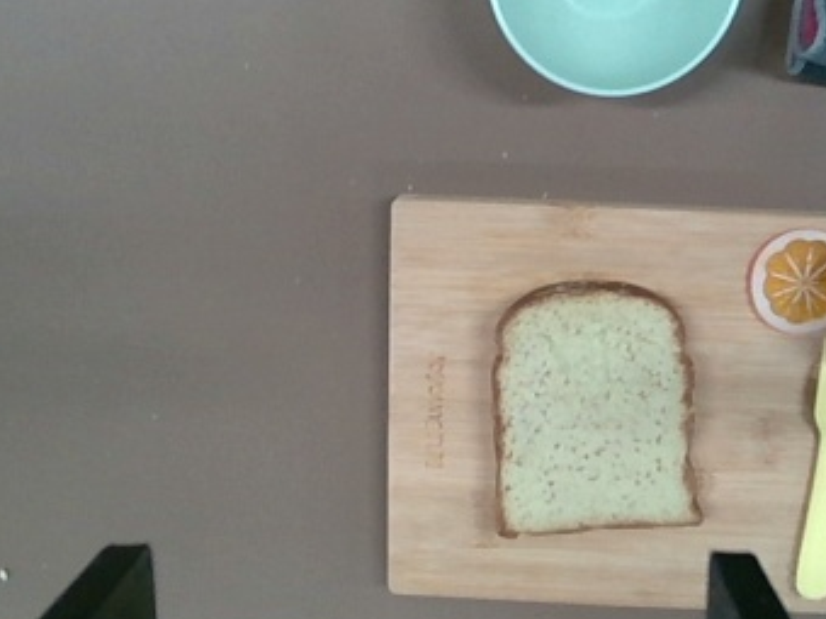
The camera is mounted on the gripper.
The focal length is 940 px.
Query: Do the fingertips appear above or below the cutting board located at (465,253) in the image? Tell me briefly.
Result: In the image, the fingertips are below the cutting board located at (465,253).
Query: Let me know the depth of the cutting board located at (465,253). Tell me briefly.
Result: Somewhere near 20.1 in.
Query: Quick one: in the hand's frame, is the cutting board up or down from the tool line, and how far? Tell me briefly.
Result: Target offset 0.3 in up.
